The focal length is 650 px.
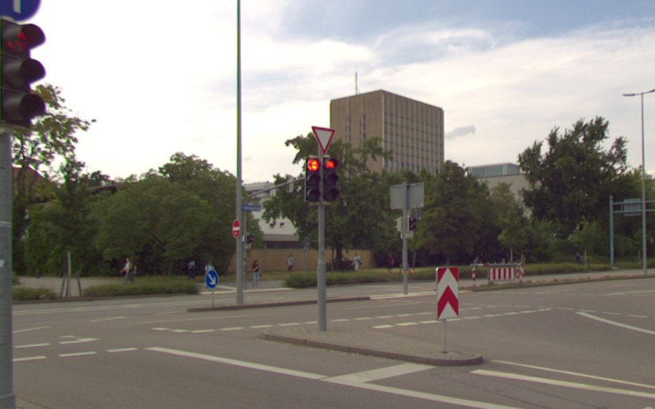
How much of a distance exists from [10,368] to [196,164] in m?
34.6

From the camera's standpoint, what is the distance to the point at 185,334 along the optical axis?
1335 cm

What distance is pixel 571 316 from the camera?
52.3ft

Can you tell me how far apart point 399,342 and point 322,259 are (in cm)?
5687

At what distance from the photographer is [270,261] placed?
62082 millimetres

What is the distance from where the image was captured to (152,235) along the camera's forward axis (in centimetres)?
4233

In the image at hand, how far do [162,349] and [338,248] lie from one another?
46787 millimetres

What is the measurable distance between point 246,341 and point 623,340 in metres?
7.07

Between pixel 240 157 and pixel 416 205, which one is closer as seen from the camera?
pixel 240 157

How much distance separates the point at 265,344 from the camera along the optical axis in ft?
37.5

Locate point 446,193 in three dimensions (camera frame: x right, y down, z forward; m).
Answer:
(12.45, -1.13, 67.06)

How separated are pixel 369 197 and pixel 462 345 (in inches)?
1706

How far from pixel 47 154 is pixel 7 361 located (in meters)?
56.4

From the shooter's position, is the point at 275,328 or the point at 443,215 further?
the point at 443,215

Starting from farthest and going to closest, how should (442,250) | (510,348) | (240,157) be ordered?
(442,250)
(240,157)
(510,348)

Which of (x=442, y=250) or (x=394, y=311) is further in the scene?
(x=442, y=250)

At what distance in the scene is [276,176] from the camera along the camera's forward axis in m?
52.1

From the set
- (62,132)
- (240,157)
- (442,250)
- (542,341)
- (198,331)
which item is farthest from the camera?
(442,250)

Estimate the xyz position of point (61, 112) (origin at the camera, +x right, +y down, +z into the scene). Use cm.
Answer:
(-2248, -757, 5809)

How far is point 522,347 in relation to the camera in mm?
10991

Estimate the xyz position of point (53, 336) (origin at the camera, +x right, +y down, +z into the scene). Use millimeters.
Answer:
(-5514, 2615, 13631)

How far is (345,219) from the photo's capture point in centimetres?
5067

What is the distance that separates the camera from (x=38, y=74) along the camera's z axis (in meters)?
5.52
